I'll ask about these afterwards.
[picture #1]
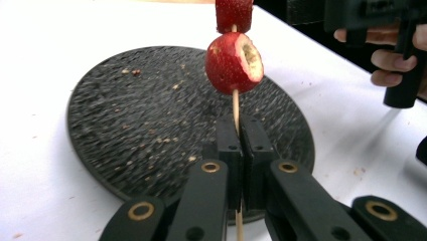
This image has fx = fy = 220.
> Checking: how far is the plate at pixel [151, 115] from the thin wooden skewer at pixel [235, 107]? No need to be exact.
104 mm
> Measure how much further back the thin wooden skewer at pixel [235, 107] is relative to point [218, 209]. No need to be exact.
51 mm
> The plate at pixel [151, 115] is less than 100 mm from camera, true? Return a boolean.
false
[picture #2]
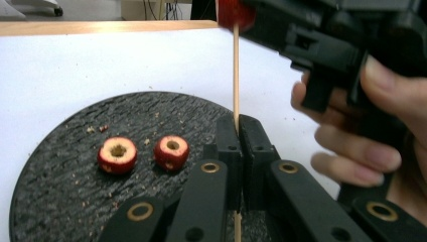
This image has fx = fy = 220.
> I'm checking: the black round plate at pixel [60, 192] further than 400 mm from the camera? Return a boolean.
false
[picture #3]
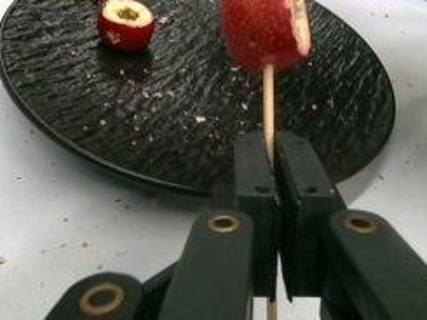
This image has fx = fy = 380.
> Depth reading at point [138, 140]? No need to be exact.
159 mm
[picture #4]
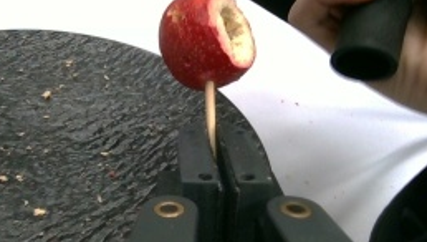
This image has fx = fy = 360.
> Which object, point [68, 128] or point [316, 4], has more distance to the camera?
point [68, 128]
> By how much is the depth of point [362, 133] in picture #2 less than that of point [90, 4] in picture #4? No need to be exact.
233 mm
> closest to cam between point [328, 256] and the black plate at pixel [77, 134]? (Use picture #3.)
point [328, 256]
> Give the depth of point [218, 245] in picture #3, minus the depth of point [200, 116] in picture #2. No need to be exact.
-182 mm
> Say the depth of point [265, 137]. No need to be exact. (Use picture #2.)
85 mm
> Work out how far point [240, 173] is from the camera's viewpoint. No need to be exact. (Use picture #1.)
81 mm
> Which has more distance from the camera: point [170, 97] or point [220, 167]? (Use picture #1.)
point [170, 97]
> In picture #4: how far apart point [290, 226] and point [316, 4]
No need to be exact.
111 mm
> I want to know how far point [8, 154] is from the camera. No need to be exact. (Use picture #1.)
144 mm
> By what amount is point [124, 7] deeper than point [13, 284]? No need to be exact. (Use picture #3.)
73 mm
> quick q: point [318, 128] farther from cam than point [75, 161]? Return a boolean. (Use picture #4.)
true
